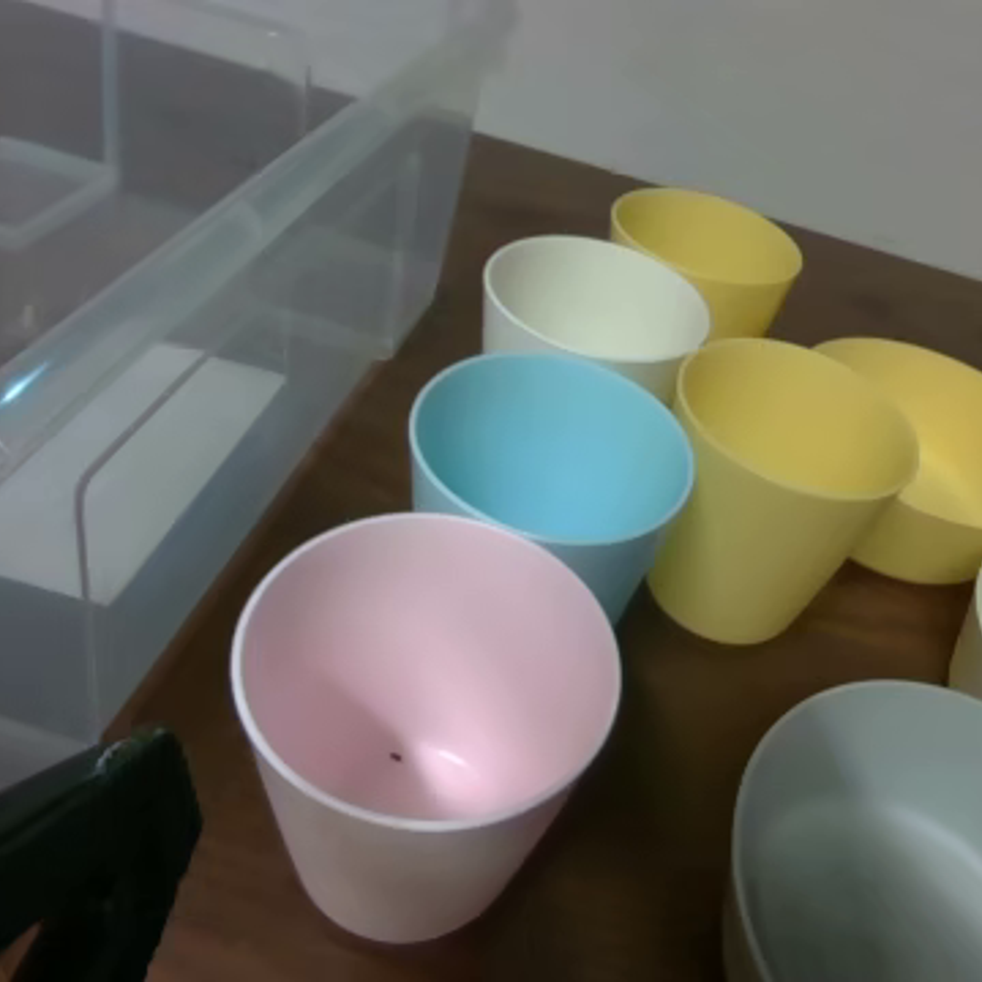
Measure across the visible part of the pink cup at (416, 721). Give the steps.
Real size ≈ 7.3 cm
Endpoints: (262, 777), (618, 649)
Size in pixels = √((618 − 262)² + (777 − 649)²) = 378 px
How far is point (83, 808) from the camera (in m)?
0.08
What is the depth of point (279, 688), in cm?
19.3
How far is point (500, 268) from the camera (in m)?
0.29
